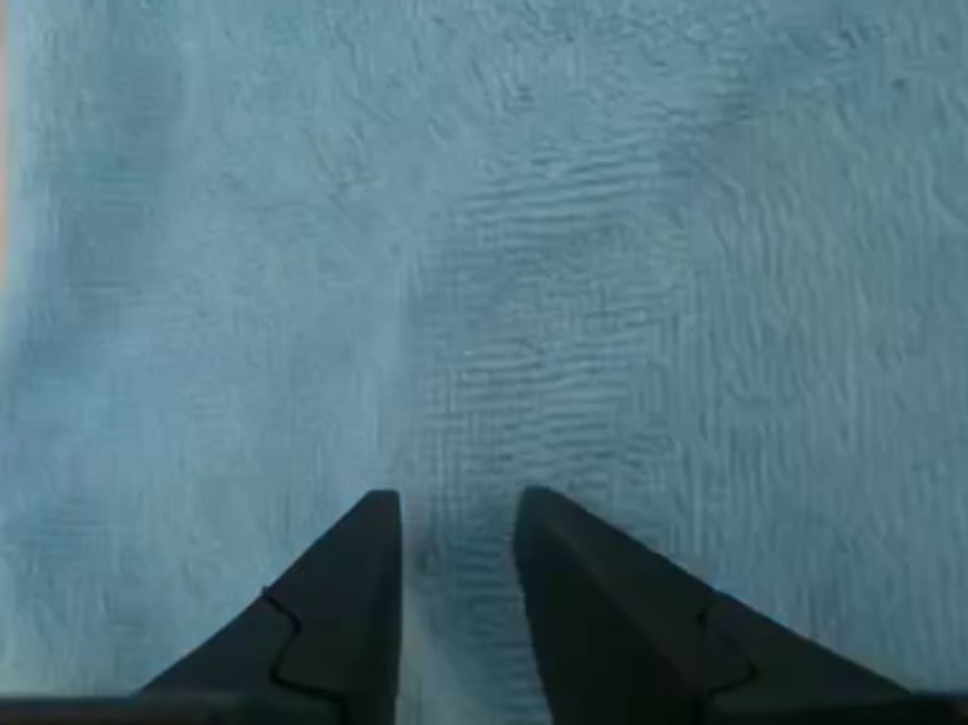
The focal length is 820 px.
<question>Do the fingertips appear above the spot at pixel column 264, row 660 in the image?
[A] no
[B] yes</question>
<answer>[B]</answer>
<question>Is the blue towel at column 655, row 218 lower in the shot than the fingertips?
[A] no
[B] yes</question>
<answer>[A]</answer>
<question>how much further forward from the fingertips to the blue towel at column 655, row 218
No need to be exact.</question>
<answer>2 centimetres</answer>
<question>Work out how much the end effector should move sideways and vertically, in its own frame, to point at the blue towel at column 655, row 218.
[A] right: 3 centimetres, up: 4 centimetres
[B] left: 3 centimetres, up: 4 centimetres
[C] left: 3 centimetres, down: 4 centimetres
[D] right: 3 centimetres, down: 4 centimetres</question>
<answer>[A]</answer>
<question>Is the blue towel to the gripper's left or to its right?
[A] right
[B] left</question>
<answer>[A]</answer>
